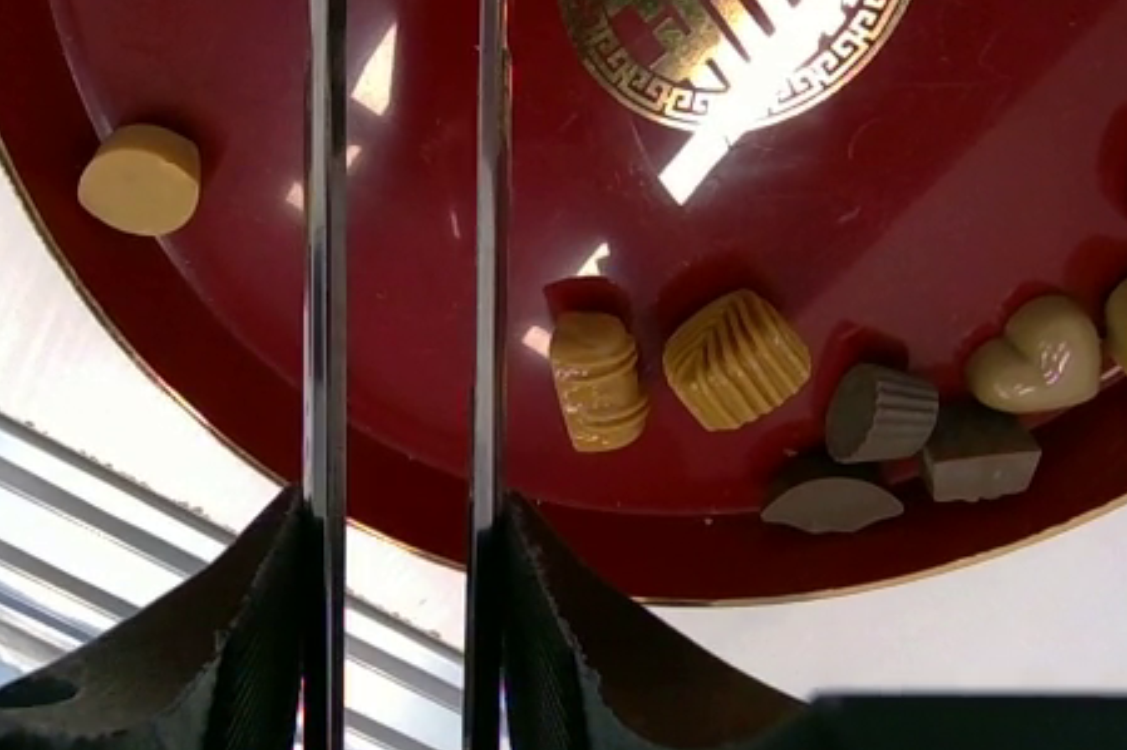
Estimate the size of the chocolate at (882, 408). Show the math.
True size ≈ 2.2 cm
Edges: (882, 367), (882, 460)
Apparent size = 460 - 367 = 93 px
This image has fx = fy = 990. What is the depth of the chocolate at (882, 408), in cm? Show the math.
Distance = focal length * true size / apparent size = 990 * 2.2 / 93 = 23.4 cm
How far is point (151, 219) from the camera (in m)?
0.212
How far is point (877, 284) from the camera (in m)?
0.223
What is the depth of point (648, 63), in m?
0.200
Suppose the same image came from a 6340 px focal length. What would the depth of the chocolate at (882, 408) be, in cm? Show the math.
Distance = focal length * true size / apparent size = 6340 * 2.2 / 93 = 150.0 cm
